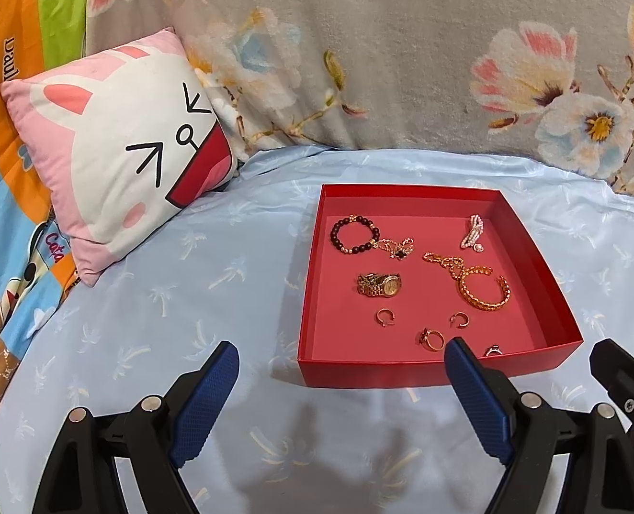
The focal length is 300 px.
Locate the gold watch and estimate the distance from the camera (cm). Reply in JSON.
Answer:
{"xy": [381, 284], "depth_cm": 27.8}

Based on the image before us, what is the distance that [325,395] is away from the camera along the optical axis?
217mm

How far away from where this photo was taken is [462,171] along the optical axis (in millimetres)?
427

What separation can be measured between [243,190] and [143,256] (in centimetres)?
18.6

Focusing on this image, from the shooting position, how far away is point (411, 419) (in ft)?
0.638

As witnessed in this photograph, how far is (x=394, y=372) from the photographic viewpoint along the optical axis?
0.194 metres

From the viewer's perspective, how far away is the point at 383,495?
152 mm

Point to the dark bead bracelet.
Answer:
(356, 235)

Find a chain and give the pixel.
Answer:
(444, 263)

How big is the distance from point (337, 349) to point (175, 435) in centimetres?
19.7

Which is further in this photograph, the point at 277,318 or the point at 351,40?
the point at 351,40

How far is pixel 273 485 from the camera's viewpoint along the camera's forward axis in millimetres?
164

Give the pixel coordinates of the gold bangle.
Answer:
(482, 290)

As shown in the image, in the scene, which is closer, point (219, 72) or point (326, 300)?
point (326, 300)

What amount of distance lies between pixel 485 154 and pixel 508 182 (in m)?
0.079

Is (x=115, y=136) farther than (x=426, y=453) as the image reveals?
Yes

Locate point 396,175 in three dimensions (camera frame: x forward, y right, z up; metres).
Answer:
(0.427, 0.120, 0.125)

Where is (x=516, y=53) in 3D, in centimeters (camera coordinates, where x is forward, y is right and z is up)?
(27.8, 28.3, 30.2)

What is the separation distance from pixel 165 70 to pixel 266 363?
0.461 metres

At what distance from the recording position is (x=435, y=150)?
0.447 metres

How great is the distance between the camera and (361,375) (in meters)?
0.199

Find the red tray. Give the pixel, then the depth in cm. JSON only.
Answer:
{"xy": [537, 255], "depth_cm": 24.8}
